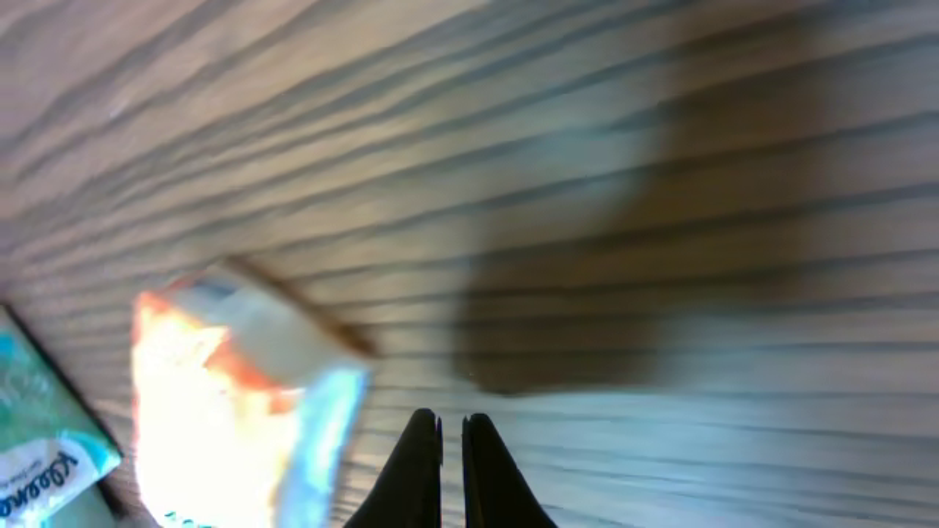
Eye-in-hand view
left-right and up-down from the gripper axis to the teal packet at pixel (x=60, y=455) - 143 mm left, then 60 mm down
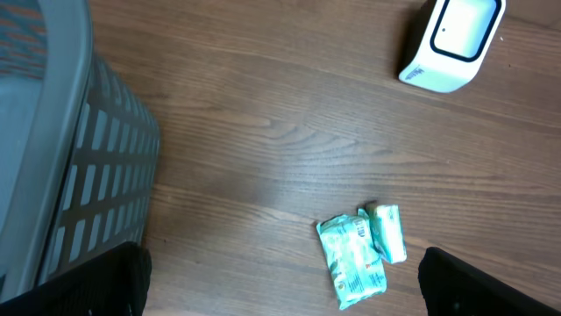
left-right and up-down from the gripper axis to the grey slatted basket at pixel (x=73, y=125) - 101 mm left, then 26 mm up
